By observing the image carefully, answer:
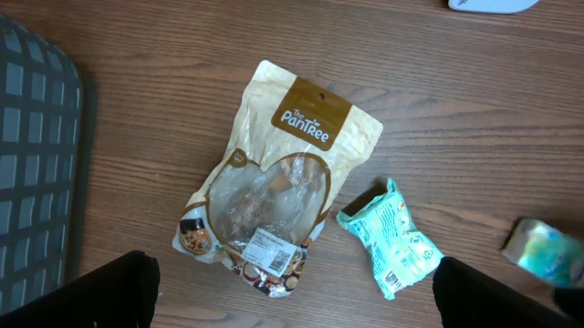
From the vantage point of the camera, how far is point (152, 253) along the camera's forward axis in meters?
0.35

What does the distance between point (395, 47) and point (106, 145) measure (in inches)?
13.91

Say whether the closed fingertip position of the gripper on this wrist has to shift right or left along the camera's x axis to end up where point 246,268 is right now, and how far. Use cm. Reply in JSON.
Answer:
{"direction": "left", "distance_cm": 4.8}

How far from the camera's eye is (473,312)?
77 mm

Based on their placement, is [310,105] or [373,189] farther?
[373,189]

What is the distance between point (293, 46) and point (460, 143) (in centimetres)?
21.8

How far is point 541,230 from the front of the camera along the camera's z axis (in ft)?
1.02

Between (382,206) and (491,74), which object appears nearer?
(382,206)

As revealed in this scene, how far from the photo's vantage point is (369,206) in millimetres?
301

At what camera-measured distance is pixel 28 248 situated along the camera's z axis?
0.850ft

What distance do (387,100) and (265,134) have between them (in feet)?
0.47

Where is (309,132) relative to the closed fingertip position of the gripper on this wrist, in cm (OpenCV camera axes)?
(1.8, -6.7, 21.1)

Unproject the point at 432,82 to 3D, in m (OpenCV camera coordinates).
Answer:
(0.157, -0.093, 0.332)

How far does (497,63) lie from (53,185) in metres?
0.48

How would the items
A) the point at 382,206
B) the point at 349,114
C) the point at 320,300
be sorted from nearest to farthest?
the point at 382,206 → the point at 349,114 → the point at 320,300

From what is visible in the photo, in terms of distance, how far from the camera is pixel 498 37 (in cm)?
32.9

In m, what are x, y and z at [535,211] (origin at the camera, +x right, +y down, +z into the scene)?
(0.274, 0.053, 0.331)

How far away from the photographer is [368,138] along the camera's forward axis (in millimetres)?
324

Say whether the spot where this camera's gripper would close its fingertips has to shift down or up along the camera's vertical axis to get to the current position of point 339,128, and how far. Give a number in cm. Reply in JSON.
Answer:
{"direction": "up", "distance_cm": 7.2}

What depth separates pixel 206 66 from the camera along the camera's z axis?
13.39 inches

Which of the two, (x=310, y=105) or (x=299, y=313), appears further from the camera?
(x=299, y=313)

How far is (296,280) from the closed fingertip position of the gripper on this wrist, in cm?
25.2

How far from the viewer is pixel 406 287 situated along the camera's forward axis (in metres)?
0.34

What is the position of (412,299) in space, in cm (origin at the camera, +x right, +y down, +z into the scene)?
(13.8, 15.5, 33.8)

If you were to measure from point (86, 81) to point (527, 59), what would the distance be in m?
0.51

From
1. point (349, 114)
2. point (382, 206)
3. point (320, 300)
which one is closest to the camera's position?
point (382, 206)

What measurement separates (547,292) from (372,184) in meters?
0.23
